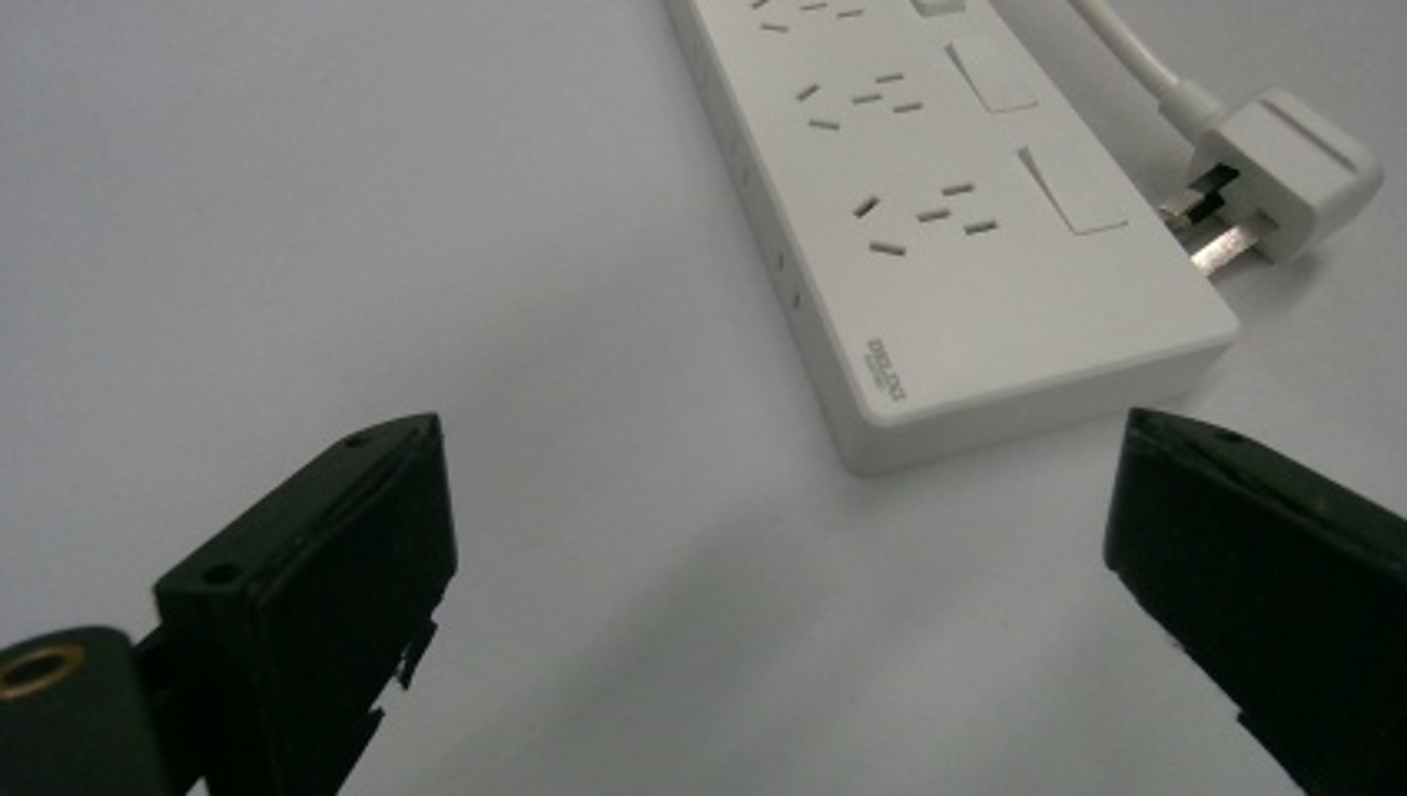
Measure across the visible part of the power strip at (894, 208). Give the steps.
Actual span: about 8.8 cm
Edge pixels: (763, 259), (1089, 134)
Span in pixels = sqrt((1089 - 763)^2 + (259 - 134)^2) = 349 px
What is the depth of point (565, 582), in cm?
15.3
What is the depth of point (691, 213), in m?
0.20
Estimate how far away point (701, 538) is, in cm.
15.7
